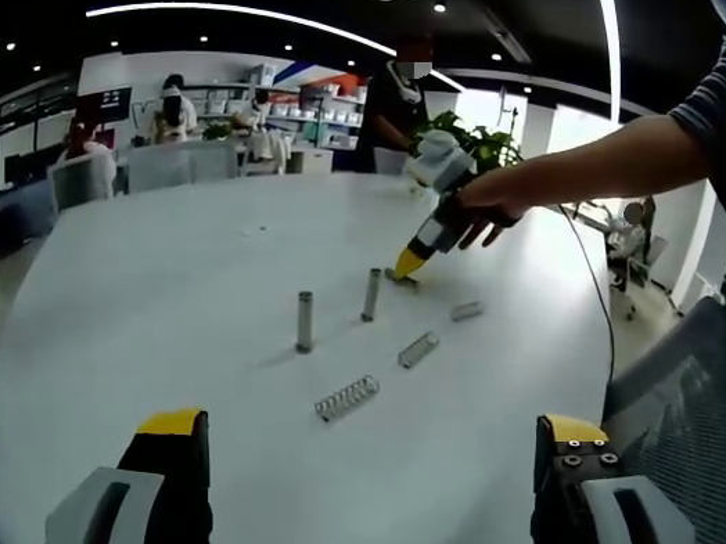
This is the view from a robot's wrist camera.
Of the point at column 484, row 100 and the point at column 279, row 168, which is a longer way from the camera?
The point at column 484, row 100
What's the camera depth reading for the point at column 287, row 119 (metres)? No need to be exact.
4.2 m
What distance is the point at column 345, row 176 from the camera at (metres)? No need to be exact.
1.3 m
Please tell me the depth of the point at column 583, row 170 as seen from the camera. Use metres. No need to be exact.
0.2 m
The point at column 583, row 170 from the point at column 279, row 168, distance (metres)? No need to be exact.
2.9 m
Depth reading at the point at column 302, row 151 (metres)? No need to be exact.
3.0 m
how far away is the point at column 287, row 119 from the point at column 302, row 151
Use metres. No need to be exact.
1.8 m
Work out how far the point at column 380, row 112 is from the camera's viewpoint. Use metres. No need to be exact.
1.4 m
